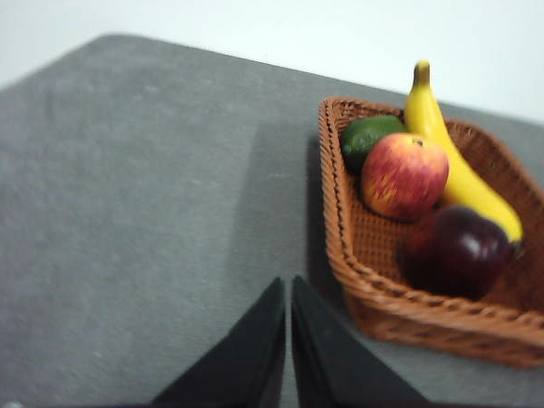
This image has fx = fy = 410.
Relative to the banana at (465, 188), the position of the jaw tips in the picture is lower.
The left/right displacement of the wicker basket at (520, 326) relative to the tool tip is 120 mm right.
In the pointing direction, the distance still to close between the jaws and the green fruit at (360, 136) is 279 mm.
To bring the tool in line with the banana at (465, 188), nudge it right.
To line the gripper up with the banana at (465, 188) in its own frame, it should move 153 mm right and 55 mm down.
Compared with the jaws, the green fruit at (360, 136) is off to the right.
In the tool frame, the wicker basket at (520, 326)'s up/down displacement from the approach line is 72 mm down.
